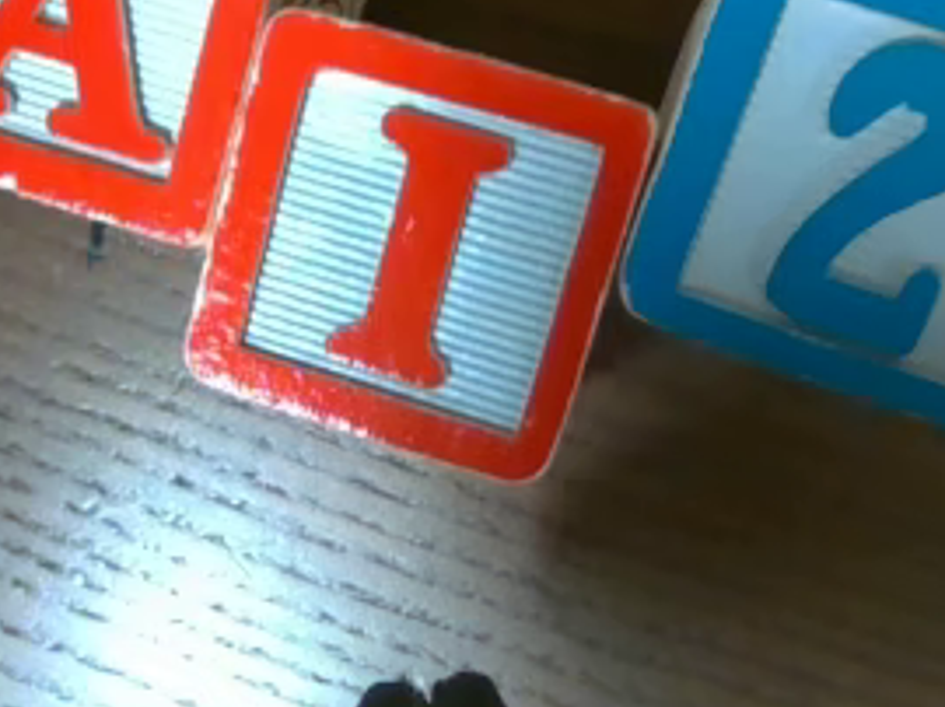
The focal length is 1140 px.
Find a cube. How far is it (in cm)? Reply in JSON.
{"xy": [435, 173], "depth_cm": 8.3}
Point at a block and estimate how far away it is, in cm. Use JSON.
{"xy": [908, 106], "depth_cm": 7.8}
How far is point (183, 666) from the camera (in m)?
0.13
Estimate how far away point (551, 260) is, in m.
0.08
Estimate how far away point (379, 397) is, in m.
0.09
